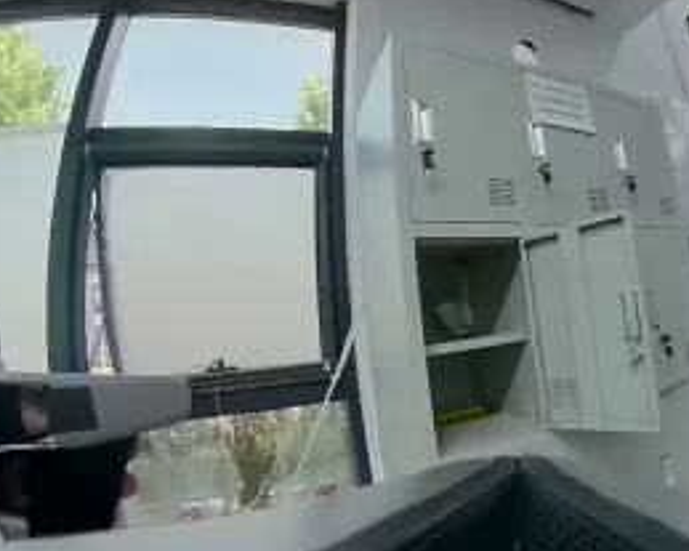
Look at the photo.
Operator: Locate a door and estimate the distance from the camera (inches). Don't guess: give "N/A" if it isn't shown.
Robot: (594, 328), 25.5 inches
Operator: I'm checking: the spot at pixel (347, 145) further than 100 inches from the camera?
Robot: no
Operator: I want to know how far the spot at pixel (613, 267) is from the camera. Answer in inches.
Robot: I'd estimate 24.4 inches.
